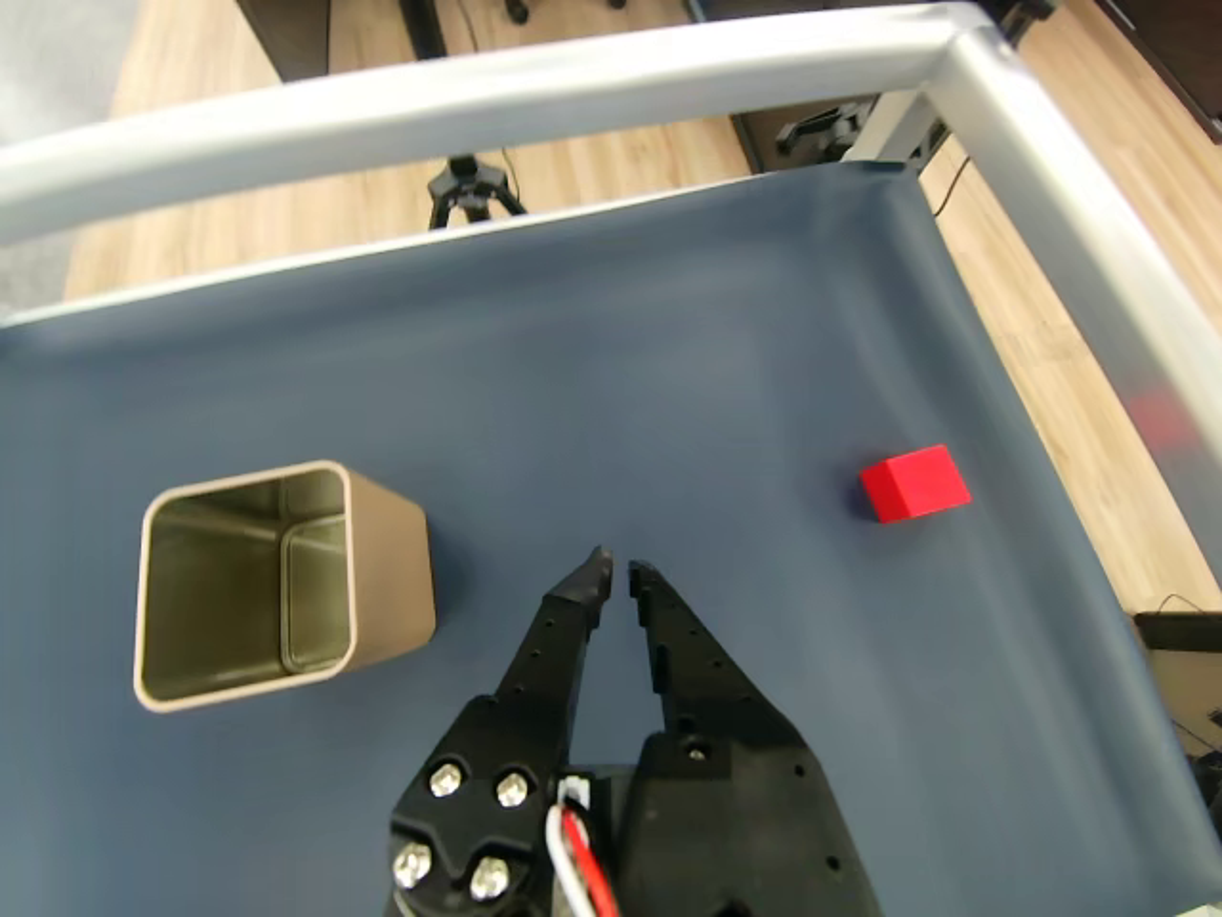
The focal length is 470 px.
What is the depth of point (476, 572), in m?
0.224
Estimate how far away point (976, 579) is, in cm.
22.5
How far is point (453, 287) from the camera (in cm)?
26.4
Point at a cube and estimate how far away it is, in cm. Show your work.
Position in the image: (913, 484)
Endpoints: (905, 453), (921, 515)
Size in the image = √((921 - 905)² + (515 - 453)²) = 64 px
Actual size ≈ 3.0 cm
Distance from the camera = focal length · actual size / size in the image = 470 · 3.0 / 64 = 22.0 cm
